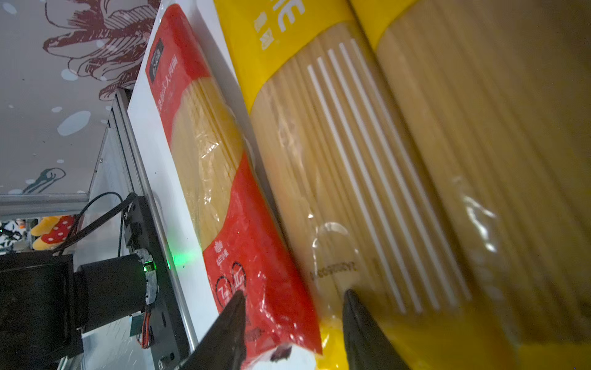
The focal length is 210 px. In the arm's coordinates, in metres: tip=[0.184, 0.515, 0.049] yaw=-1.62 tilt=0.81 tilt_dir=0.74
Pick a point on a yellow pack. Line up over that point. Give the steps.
Yellow pack: at (319, 144)
Going straight down, the gripper lands at: (309, 289)
Gap right in the picture ≈ 0.011 m
Gap up in the picture ≈ 0.068 m
Picture right, in the arm's axes = (cos(yaw), sin(yaw)) = (cos(-1.62), sin(-1.62)) = (-0.049, -0.999)
Picture up, in the arm's axes = (-sin(yaw), cos(yaw)) = (0.999, -0.049)
Move = gap right * picture right + gap up * picture up = 0.011 * (-0.049, -0.999) + 0.068 * (0.999, -0.049) = (0.067, -0.014) m
Target = tip + move = (0.184, 0.515) + (0.067, -0.014) = (0.251, 0.501) m
Length of the move = sqrt(0.067^2 + (-0.014)^2) = 0.068 m
Lined up already (within 0.02 m)? 0.068 >= 0.02, so no
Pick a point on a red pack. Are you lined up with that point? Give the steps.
Red pack: at (223, 179)
Going straight down, the gripper lands at: (309, 289)
Gap right in the picture ≈ -0.059 m
Gap up in the picture ≈ 0.055 m
Picture right, in the arm's axes = (cos(yaw), sin(yaw)) = (cos(-1.62), sin(-1.62)) = (-0.049, -0.999)
Picture up, in the arm's axes = (-sin(yaw), cos(yaw)) = (0.999, -0.049)
Move = gap right * picture right + gap up * picture up = -0.059 * (-0.049, -0.999) + 0.055 * (0.999, -0.049) = (0.058, 0.056) m
Target = tip + move = (0.184, 0.515) + (0.058, 0.056) = (0.242, 0.571) m
Length of the move = sqrt(0.058^2 + 0.056^2) = 0.081 m
Lined up (within 0.02 m)? 0.081 >= 0.02, so no
